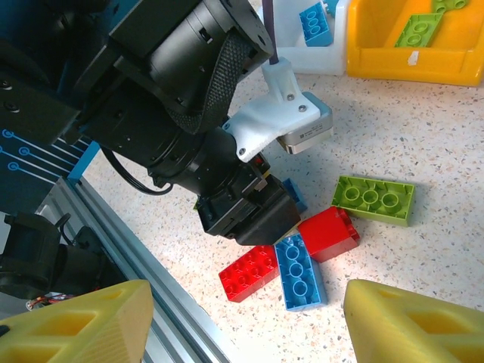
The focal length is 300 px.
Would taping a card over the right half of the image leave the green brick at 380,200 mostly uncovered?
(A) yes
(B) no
(B) no
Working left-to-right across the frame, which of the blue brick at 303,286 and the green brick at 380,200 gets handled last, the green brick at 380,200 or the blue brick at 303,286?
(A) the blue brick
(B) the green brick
(B) the green brick
